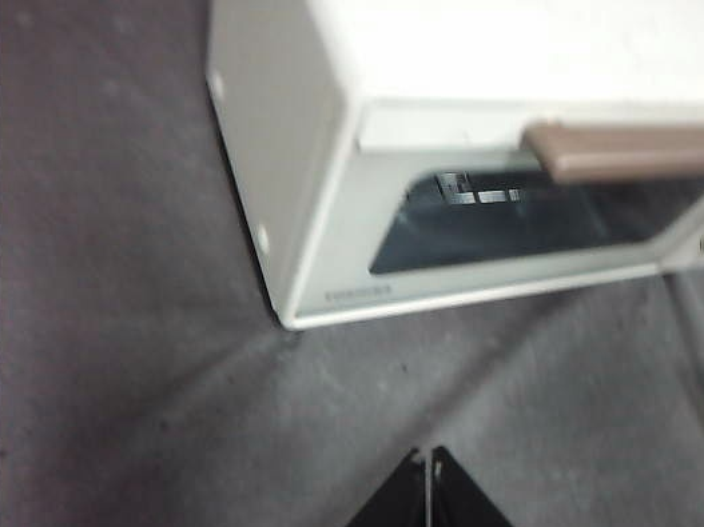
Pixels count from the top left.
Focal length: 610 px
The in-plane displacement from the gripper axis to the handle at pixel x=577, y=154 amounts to 2.4in to the right and 1.9in up.
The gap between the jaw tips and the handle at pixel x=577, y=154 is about 6.3in.
